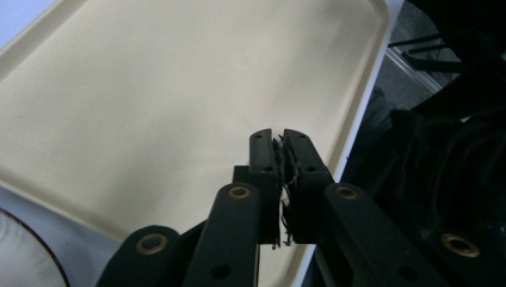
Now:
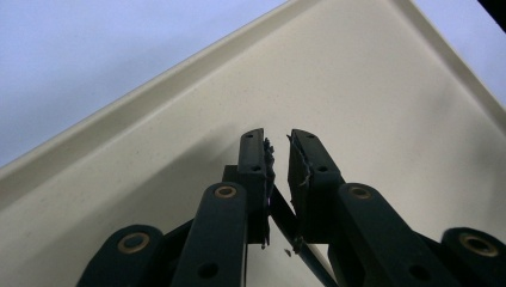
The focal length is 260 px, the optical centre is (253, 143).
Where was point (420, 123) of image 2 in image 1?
out of view
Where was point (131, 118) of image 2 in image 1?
[69, 15]
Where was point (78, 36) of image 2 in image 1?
out of view
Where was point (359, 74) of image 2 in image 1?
out of view
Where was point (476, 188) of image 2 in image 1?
[324, 30]
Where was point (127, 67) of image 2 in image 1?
out of view
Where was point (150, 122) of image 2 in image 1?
[81, 16]
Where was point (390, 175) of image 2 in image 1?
[249, 28]
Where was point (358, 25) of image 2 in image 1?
out of view
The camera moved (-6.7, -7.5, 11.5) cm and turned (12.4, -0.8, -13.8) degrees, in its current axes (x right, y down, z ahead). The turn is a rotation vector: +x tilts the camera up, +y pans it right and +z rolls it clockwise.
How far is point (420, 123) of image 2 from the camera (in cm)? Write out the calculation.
Same point in image 1: out of view, so can't triangulate
Depth ~ 19.7 cm
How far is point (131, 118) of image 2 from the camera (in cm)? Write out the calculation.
Same point in image 1: (69, 15)
Lens distortion: small
Without the rotation = (69, 15) rotated by (-12.4, 0.8, 13.8) degrees = (116, 45)
Disparity in y = 45 - 118 = -73 px
Pixels from centre = 45 - 143 = -98 px
Depth = (focal length * move down - pixels from centre * move ahead) / disparity = (260 * (-7.5) - (-98) * 11.5) / (-73) = (-1950 - (-1127)) / (-73) = -823 / (-73) = 11.3 cm
